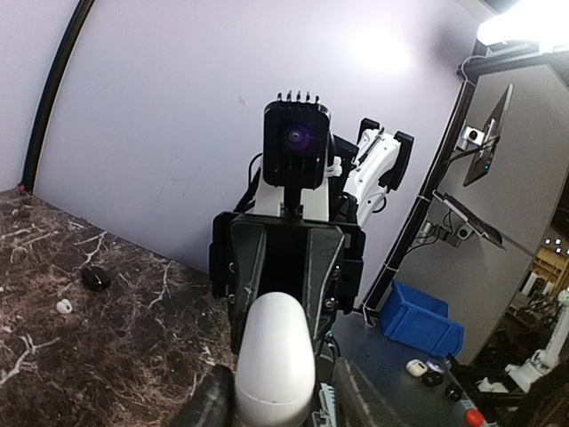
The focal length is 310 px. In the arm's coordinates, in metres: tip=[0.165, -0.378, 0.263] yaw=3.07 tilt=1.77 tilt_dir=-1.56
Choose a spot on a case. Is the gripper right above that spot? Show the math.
Case: pixel (275, 355)
Where the gripper would land: below the image
Error right in the image ≈ -0.009 m
Error up in the image ≈ -0.011 m (measured in the arm's xy plane; from this camera angle, the point appears above the landing spot)
Image right, in the arm's axes = (cos(yaw), sin(yaw)) = (cos(3.07), sin(3.07)) = (-0.997, 0.072)
Image up, in the arm's axes = (-sin(yaw), cos(yaw)) = (-0.072, -0.997)
Move = error right × image right + error up × image up = -0.009 × (-0.997, 0.072) + (-0.011) × (-0.072, -0.997) = (0.010, 0.010) m
Goal = tip + move = (0.165, -0.378) + (0.010, 0.010) = (0.175, -0.368) m
Distance to move = √(0.010² + 0.010²) = 0.014 m
Lined up (within 0.02 m)? 0.014 < 0.02, so yes
